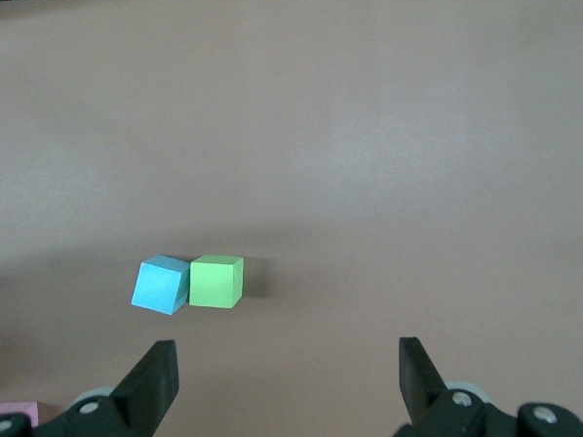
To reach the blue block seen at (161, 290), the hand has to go left.
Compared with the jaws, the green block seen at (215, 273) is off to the left.
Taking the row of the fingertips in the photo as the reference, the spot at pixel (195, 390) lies below it.
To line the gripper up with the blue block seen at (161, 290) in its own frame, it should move 19.6cm to the left and 9.6cm down.
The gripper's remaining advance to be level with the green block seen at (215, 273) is 34.3cm.
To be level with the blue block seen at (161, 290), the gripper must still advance 34.5cm.
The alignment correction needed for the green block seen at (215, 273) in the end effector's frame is 11.9cm to the left and 7.1cm down.
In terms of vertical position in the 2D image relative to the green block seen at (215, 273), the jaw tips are further down.
